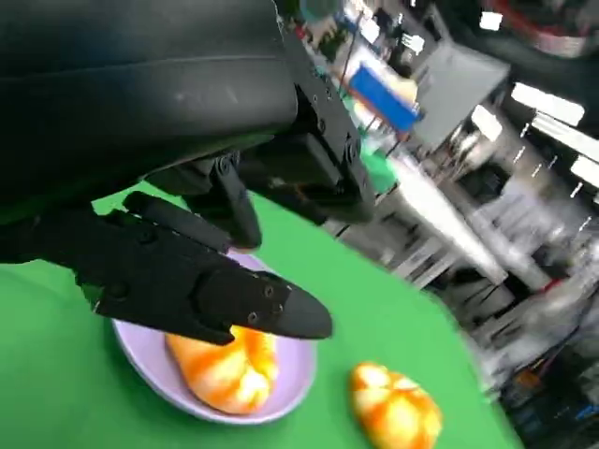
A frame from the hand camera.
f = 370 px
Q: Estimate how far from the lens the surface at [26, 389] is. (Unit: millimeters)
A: 208 millimeters
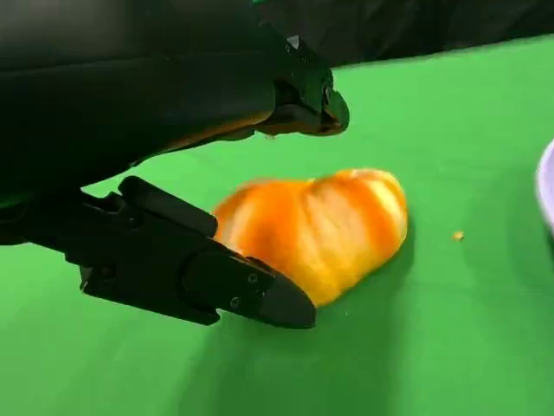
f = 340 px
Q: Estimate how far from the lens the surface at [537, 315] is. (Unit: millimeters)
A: 127 millimeters
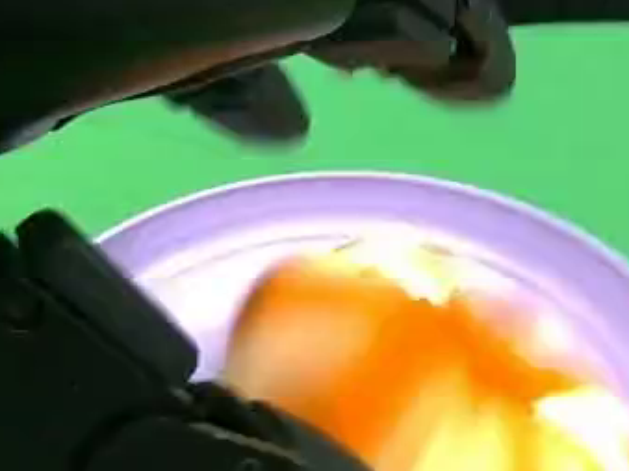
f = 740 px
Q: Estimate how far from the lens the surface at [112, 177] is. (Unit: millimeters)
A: 320 millimeters
